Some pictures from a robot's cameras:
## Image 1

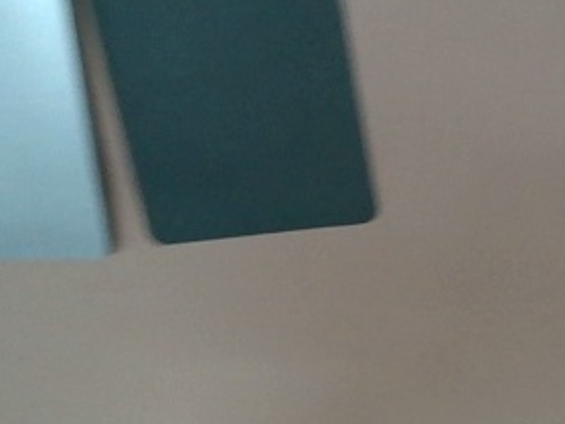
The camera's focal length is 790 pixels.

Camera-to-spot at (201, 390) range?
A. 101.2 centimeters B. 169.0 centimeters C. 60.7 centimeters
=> C
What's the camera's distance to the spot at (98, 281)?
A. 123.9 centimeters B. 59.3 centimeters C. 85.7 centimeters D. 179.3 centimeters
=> B
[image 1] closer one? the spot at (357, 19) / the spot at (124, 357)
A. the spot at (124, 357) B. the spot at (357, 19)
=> B
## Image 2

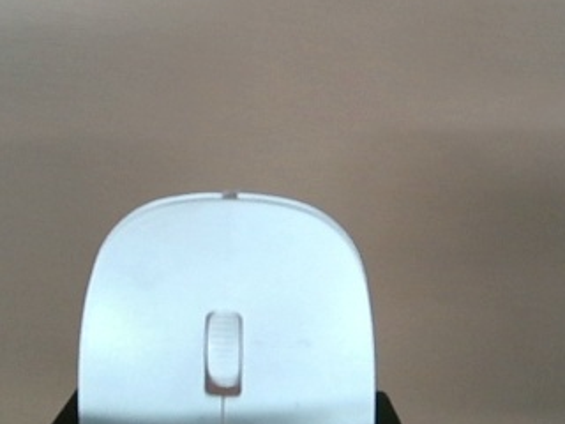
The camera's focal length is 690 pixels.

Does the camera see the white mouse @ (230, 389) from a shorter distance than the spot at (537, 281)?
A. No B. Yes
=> B
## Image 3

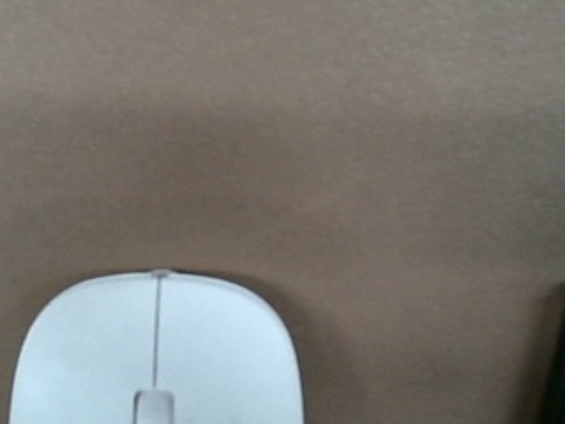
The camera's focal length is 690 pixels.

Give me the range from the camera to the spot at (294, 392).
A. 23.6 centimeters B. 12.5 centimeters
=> B
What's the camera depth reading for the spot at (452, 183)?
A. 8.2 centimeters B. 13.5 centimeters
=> B
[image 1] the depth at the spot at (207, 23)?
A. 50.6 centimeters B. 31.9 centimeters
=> A
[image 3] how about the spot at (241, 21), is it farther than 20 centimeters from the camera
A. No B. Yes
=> A
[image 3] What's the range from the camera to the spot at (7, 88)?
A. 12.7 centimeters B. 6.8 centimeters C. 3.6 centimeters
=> A
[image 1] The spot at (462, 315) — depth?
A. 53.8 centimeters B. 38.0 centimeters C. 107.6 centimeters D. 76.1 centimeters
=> A
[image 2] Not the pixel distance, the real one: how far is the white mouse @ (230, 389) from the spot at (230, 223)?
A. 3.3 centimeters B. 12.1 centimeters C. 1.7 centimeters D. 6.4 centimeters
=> A
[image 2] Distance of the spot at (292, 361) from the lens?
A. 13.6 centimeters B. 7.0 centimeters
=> A
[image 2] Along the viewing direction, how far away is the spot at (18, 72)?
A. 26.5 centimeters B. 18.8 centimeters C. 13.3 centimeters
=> A
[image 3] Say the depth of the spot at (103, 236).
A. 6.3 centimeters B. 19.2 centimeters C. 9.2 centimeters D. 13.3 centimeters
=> D
